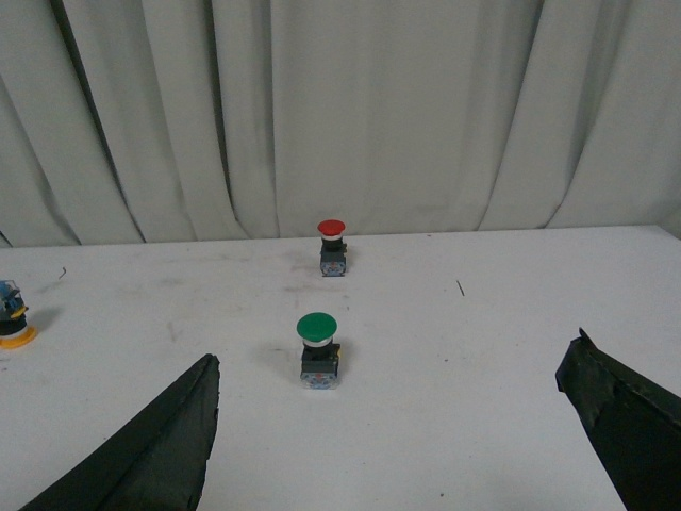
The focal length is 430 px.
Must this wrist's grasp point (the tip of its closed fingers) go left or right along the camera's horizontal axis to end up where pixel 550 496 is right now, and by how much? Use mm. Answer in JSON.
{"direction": "right", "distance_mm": 157}

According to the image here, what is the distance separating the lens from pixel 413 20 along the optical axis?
1.712 feet

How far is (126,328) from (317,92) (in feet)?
1.29

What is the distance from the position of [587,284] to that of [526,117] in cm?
24.8

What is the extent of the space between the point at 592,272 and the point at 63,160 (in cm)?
78.2

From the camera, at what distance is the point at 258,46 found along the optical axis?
0.54 metres

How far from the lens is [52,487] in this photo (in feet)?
0.20

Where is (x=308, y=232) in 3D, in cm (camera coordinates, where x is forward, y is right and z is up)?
(70.7, -5.5, 4.7)

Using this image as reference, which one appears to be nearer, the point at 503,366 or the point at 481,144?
the point at 503,366

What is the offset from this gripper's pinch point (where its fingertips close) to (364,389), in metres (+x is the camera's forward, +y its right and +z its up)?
(0.329, 0.016, -0.108)

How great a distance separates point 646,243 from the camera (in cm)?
66.7

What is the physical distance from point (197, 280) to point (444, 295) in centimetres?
34.8

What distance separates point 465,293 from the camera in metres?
0.57

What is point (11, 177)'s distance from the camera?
633 mm

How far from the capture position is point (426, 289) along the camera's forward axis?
57.5cm

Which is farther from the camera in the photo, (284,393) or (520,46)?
(520,46)

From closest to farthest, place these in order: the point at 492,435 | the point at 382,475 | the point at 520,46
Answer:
the point at 382,475 < the point at 492,435 < the point at 520,46

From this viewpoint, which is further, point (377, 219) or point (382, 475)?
point (377, 219)

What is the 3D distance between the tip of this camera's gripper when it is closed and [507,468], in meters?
0.32

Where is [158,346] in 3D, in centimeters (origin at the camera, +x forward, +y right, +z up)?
(49.4, -21.5, -10.0)

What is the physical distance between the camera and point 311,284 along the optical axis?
59.3 centimetres

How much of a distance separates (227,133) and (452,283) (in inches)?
14.89

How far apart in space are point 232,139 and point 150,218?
0.659 feet

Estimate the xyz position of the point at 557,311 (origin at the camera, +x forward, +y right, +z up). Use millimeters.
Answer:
(529, 270, -64)

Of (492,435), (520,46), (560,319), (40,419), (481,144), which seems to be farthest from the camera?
(481,144)

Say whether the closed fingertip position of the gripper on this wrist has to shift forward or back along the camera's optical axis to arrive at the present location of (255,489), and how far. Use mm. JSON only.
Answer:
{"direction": "forward", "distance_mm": 243}

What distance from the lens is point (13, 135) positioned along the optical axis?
596mm
